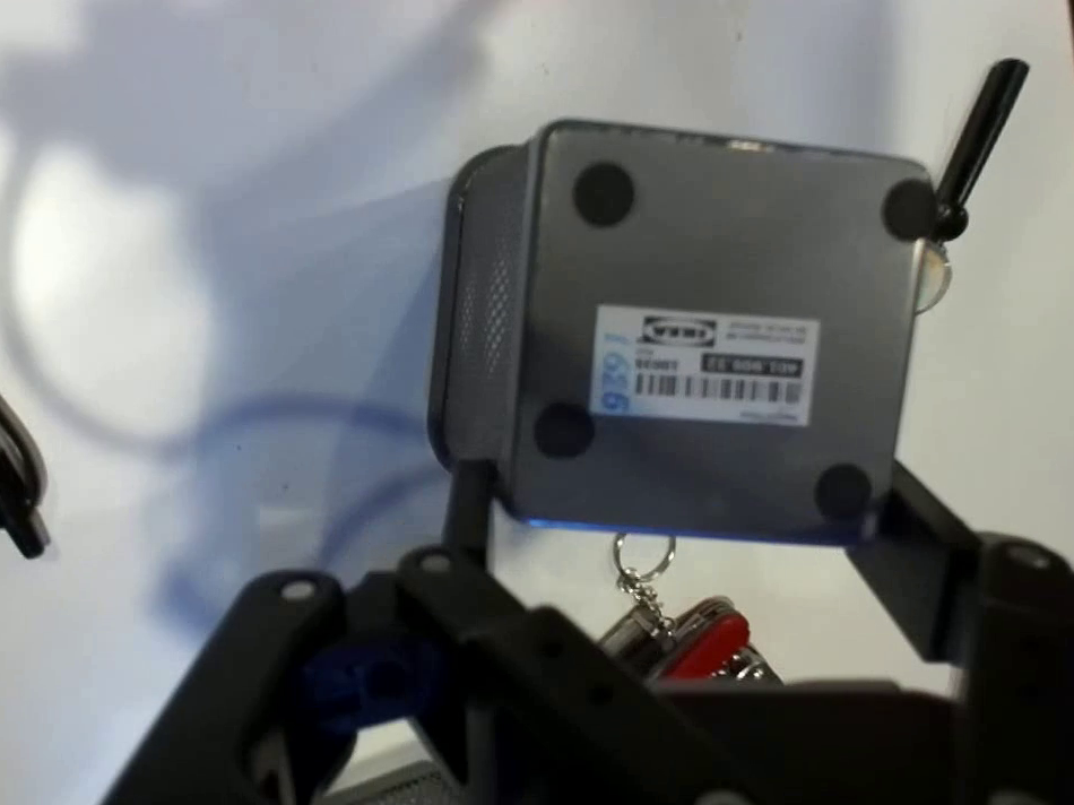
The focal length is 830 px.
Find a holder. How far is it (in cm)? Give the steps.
Pixel: (717, 253)
Edges: (654, 534), (698, 134)
Apparent size = √((698 − 654)² + (534 − 134)²) = 402 px
Real size ≈ 6.7 cm
Distance from the camera = focal length × real size ÷ apparent size = 830 × 6.7 ÷ 402 = 13.8 cm
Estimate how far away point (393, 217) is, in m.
0.23
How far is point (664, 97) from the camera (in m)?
0.26
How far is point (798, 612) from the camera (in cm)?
33.2
